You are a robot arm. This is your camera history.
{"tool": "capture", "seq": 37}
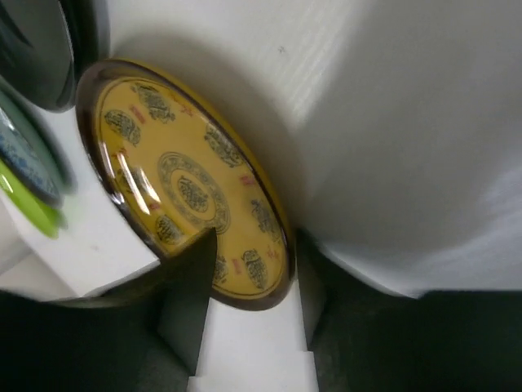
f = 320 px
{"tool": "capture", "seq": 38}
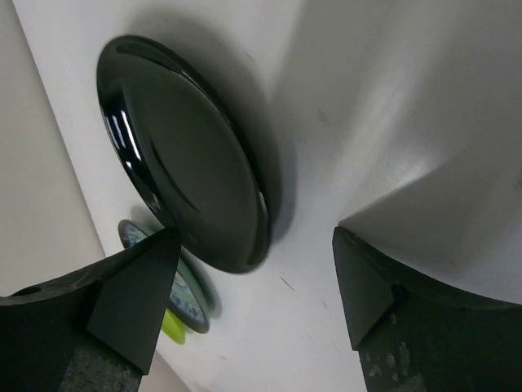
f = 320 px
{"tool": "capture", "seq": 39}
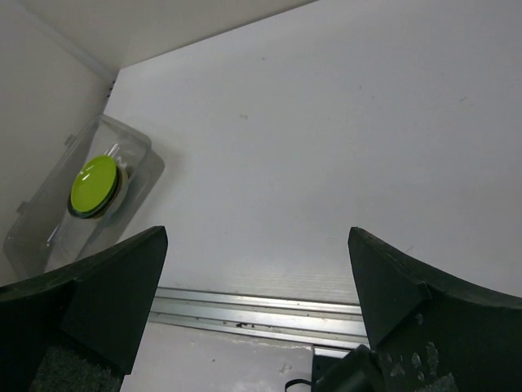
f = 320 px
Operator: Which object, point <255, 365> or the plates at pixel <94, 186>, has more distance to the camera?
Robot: The plates at pixel <94, 186>
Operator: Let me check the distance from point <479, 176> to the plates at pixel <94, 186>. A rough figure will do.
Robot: 0.79 metres
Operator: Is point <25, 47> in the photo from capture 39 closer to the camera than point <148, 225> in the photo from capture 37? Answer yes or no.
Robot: No
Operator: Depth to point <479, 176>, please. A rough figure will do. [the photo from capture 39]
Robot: 0.46 metres
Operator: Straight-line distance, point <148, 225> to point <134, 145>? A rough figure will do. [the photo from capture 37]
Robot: 0.06 metres
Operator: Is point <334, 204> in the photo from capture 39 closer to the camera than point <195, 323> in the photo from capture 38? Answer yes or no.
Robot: No
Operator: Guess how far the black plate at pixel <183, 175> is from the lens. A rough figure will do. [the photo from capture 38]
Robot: 0.21 metres
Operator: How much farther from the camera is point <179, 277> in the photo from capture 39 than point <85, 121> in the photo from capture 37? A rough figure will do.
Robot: 0.45 metres
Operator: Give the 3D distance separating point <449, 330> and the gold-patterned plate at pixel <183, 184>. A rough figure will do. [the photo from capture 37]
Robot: 0.16 metres
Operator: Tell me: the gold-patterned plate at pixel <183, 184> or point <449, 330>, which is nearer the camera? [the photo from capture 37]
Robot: Point <449, 330>
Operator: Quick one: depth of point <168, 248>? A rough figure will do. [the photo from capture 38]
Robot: 0.13 metres
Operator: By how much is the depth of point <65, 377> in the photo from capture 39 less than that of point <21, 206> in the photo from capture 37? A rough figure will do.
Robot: 0.39 metres
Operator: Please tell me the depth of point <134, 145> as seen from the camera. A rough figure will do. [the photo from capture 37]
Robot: 0.18 metres
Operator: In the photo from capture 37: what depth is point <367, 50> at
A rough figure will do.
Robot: 0.09 metres
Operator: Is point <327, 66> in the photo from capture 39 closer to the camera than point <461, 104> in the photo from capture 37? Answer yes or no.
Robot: No
